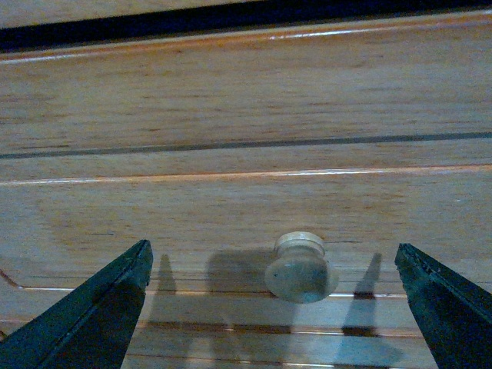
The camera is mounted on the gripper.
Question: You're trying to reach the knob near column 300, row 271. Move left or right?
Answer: Right.

